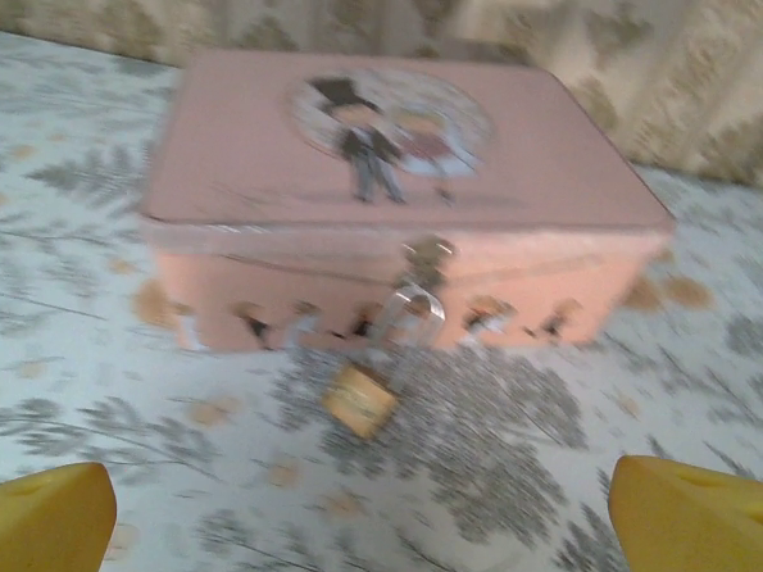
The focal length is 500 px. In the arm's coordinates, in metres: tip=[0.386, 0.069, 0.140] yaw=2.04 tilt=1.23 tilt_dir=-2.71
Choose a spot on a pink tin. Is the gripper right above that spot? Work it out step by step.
Pink tin: pixel (391, 154)
Going straight down, the gripper lands: below the picture
Error right in the picture ≈ 0.021 m
Error up in the picture ≈ 0.185 m
Picture right, in the arm's axes = (cos(yaw), sin(yaw)) = (cos(2.04), sin(2.04)) = (-0.452, 0.892)
Picture up, in the arm's axes = (-sin(yaw), cos(yaw)) = (-0.892, -0.452)
Move = error right × picture right + error up × picture up = 0.021 × (-0.452, 0.892) + 0.185 × (-0.892, -0.452) = (-0.175, -0.065) m
Target = tip + move = (0.386, 0.069) + (-0.175, -0.065) = (0.211, 0.004) m
Distance to move = √((-0.175)² + (-0.065)²) = 0.187 m
Lined up (within 0.02 m)? 0.187 ≥ 0.02, so no
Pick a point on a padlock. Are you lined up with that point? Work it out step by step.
Padlock: pixel (363, 398)
Going straight down, the gripper lands: below the picture
Error right in the picture ≈ 0.012 m
Error up in the picture ≈ 0.088 m
Picture right, in the arm's axes = (cos(yaw), sin(yaw)) = (cos(2.04), sin(2.04)) = (-0.452, 0.892)
Picture up, in the arm's axes = (-sin(yaw), cos(yaw)) = (-0.892, -0.452)
Move = error right × picture right + error up × picture up = 0.012 × (-0.452, 0.892) + 0.088 × (-0.892, -0.452) = (-0.084, -0.029) m
Target = tip + move = (0.386, 0.069) + (-0.084, -0.029) = (0.302, 0.040) m
Distance to move = √((-0.084)² + (-0.029)²) = 0.089 m
Lined up (within 0.02 m)? 0.089 ≥ 0.02, so no
